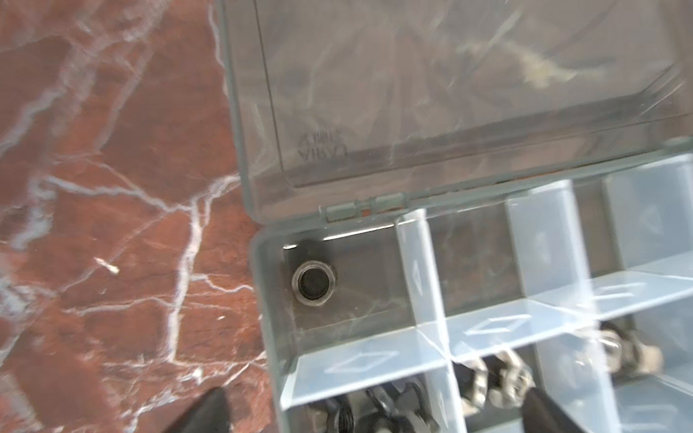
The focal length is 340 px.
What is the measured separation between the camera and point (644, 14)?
0.223 metres

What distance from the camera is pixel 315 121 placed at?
0.205m

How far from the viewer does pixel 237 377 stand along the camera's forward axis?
194 mm

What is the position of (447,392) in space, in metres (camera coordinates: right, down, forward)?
(0.046, 0.075, 0.150)

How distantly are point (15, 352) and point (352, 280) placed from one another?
0.568ft

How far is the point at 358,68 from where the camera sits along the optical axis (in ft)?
0.684

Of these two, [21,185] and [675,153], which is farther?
[21,185]

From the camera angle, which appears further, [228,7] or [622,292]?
[228,7]

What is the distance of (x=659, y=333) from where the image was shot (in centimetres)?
18.8

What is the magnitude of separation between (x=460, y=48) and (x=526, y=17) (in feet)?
0.175

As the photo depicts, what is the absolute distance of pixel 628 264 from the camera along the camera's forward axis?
20.3 cm

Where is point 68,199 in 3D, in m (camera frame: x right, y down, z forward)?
(-0.146, -0.008, 0.196)

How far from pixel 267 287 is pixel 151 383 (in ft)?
0.305

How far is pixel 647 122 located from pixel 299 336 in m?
0.270

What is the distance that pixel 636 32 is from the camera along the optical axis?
22.2 centimetres

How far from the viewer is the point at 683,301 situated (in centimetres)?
17.0

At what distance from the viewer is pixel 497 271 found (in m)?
0.204

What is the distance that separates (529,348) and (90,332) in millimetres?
247

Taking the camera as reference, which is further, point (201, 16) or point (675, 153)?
point (201, 16)

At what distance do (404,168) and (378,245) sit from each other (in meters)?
0.047

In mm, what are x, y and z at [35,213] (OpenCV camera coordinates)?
(-161, -2, 195)
